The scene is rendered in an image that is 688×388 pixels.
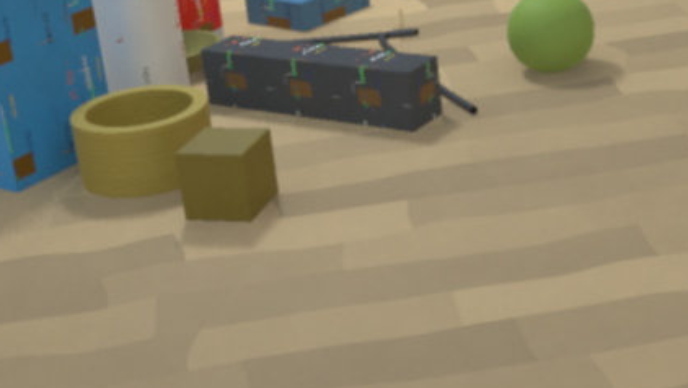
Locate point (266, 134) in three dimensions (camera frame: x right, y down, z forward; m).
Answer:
(-0.050, -0.039, 0.916)

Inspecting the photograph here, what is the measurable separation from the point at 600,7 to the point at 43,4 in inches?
20.44

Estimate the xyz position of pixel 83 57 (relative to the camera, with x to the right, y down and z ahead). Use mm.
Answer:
(-189, -99, 1024)

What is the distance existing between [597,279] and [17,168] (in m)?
0.432

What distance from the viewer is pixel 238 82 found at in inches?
43.17

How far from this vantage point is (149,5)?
1.064 m

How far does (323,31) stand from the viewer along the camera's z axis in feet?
4.198

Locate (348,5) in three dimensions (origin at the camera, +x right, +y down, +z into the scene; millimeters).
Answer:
(4, -178, 1319)

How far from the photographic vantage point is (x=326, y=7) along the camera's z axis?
1.299 m

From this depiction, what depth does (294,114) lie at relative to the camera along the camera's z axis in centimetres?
107.6

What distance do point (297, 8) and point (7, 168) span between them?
0.378 meters

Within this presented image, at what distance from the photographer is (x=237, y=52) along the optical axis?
1088mm

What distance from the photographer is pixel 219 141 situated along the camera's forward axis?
909 millimetres

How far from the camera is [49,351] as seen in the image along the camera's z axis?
2.534 feet

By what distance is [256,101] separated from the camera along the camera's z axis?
109.3 cm

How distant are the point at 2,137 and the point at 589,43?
0.446m
